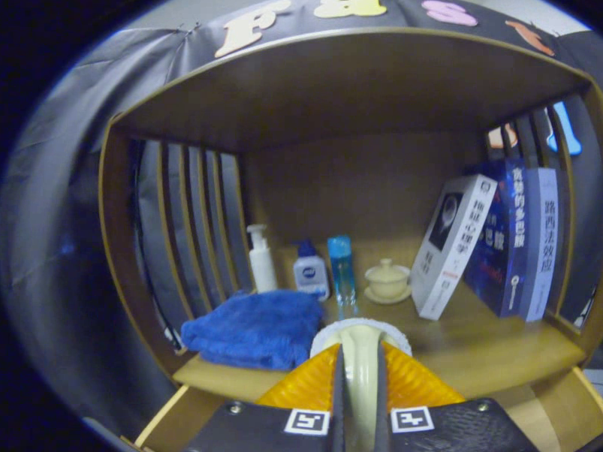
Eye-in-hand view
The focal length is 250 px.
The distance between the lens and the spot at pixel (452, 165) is 0.427 m.
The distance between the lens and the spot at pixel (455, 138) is 0.417 m.
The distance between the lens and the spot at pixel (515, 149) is 0.278 m.
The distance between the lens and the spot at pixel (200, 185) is 0.395 m.
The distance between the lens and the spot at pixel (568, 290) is 0.161 m.
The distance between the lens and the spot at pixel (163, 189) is 0.306 m.
